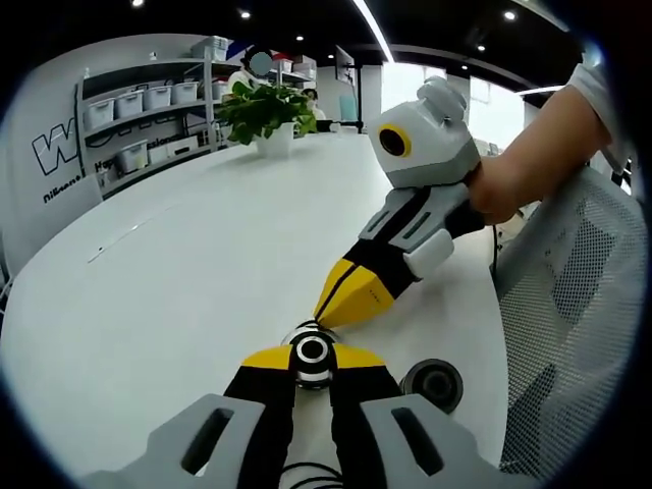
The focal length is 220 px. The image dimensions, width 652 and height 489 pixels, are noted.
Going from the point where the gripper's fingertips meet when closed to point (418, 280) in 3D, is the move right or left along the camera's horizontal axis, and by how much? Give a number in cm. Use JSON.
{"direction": "right", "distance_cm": 5.7}

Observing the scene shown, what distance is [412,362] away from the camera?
0.423ft

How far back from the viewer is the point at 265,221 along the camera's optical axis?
0.30 metres

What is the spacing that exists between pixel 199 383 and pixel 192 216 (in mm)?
304

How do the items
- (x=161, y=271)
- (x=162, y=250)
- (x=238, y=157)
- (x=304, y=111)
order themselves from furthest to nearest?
(x=238, y=157) → (x=304, y=111) → (x=162, y=250) → (x=161, y=271)

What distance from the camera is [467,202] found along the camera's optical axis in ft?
0.37

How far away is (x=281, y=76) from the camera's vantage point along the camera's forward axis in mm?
2545

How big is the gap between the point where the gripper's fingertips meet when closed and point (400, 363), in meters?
0.06

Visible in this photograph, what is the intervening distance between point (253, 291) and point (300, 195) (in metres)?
0.24

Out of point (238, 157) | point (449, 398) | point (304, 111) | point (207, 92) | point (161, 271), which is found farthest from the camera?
point (207, 92)

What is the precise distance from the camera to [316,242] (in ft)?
0.83

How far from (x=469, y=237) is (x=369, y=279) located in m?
0.24

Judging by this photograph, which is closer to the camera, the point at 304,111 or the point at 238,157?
the point at 304,111

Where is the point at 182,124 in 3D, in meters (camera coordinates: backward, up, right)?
(-1.988, 1.566, -1.758)

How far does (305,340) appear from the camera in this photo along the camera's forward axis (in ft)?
0.42

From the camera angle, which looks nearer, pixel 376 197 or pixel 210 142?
pixel 376 197

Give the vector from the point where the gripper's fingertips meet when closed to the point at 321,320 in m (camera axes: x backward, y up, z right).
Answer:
(-0.023, 0.011, -0.004)

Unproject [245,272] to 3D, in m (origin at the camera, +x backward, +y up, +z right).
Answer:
(-0.211, -0.025, -0.079)

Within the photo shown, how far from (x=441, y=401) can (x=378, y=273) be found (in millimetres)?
90

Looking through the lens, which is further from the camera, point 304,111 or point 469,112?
point 469,112

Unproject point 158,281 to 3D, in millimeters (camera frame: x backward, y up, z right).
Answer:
(-194, -38, -187)

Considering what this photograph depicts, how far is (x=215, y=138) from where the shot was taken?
2047mm

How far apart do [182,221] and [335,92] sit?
5.36 meters

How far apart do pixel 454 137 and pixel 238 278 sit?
218 mm

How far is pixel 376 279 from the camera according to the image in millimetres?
124

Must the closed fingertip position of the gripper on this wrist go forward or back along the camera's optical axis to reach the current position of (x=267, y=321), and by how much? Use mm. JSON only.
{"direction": "forward", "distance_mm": 47}

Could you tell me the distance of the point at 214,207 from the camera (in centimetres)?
35.8
